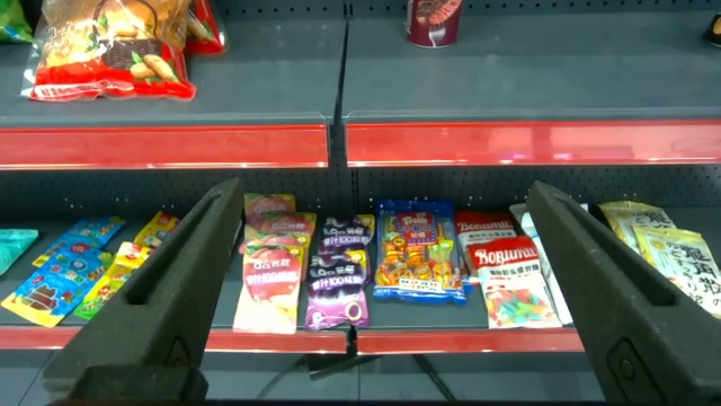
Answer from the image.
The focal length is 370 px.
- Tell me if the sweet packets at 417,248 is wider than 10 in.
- nope
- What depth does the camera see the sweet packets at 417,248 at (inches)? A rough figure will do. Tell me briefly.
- From where the picture was taken, the sweet packets at 417,248 is about 28 in away.
